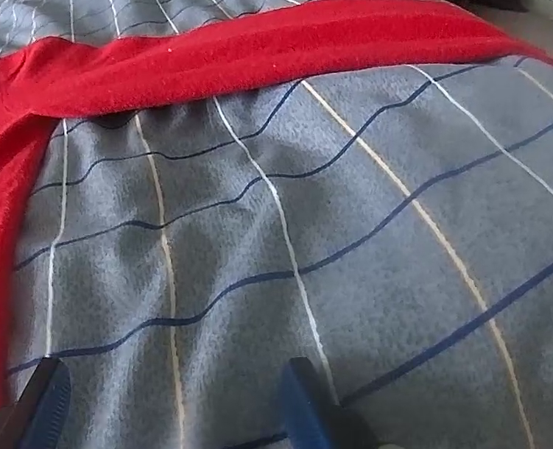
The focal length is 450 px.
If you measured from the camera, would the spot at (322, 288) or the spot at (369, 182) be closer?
spot at (322, 288)

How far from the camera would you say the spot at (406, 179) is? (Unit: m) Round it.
0.16

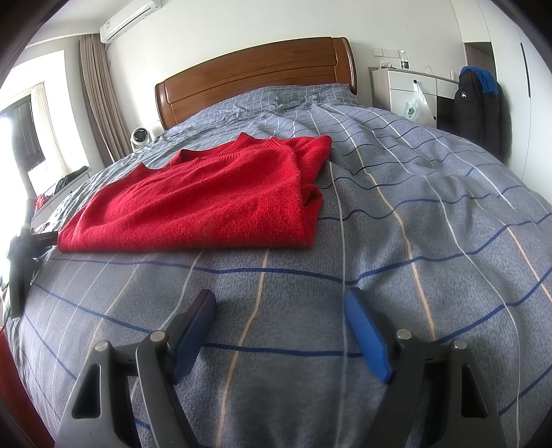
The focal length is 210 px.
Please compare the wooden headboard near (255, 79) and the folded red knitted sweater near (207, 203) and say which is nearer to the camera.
folded red knitted sweater

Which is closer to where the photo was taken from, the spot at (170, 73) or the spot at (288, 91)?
spot at (288, 91)

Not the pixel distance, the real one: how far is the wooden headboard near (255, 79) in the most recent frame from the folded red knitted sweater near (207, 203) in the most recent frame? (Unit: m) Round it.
1.72

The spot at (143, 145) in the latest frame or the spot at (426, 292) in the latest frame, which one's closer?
spot at (426, 292) in the latest frame

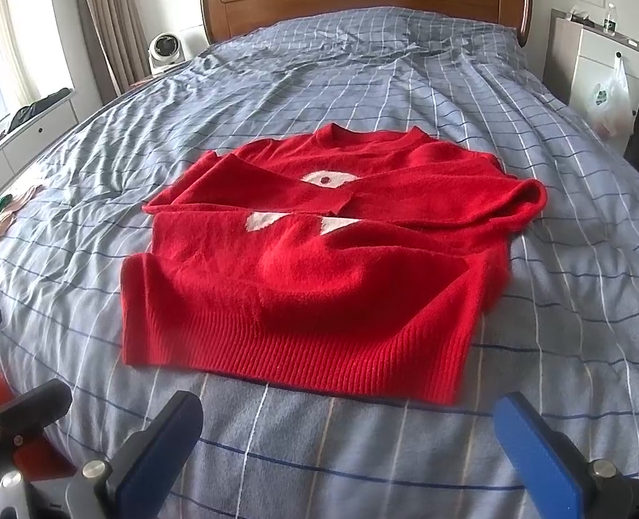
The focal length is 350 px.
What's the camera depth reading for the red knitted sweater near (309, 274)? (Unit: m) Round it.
0.26

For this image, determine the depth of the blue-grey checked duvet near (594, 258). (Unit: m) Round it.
0.28

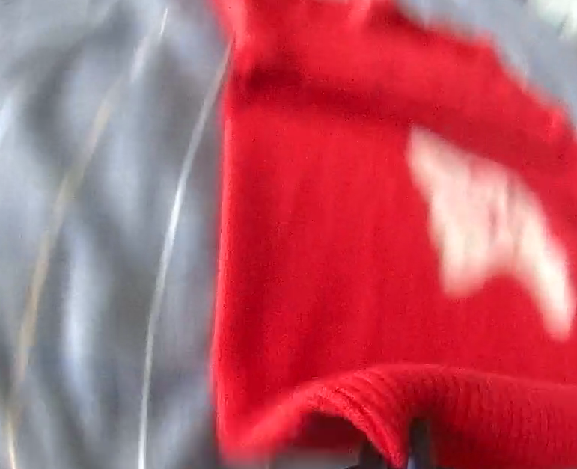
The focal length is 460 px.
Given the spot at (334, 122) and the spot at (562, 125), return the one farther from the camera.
spot at (562, 125)

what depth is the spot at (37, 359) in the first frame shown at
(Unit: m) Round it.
0.13

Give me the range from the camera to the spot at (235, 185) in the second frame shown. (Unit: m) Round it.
0.19

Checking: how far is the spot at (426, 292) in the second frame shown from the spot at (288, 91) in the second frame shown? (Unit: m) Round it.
1.50

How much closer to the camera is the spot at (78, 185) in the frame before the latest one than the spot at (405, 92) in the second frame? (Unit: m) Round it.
0.48

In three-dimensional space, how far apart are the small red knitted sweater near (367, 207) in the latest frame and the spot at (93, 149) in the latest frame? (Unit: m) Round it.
0.15

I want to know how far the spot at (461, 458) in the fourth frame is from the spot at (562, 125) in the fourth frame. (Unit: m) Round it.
0.47

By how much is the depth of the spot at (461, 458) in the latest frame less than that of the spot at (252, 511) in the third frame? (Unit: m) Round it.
0.06

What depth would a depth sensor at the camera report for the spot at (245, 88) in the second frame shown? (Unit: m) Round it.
1.41

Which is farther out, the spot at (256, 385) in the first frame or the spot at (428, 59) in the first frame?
spot at (428, 59) in the first frame

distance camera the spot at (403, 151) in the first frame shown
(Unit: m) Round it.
0.17

